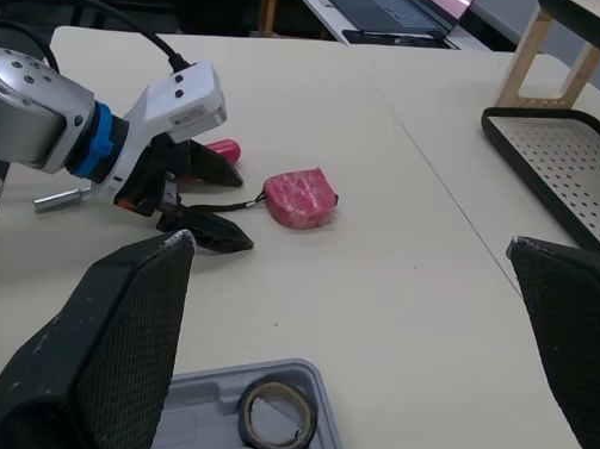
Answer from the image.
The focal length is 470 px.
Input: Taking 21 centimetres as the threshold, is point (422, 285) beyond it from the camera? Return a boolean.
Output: True
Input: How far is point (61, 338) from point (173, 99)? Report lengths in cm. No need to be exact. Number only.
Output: 26
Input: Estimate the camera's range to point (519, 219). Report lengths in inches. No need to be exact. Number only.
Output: 17
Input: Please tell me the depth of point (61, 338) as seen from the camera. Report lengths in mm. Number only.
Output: 63
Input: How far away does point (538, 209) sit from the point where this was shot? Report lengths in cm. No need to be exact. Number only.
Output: 46
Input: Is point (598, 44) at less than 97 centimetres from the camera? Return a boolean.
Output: True
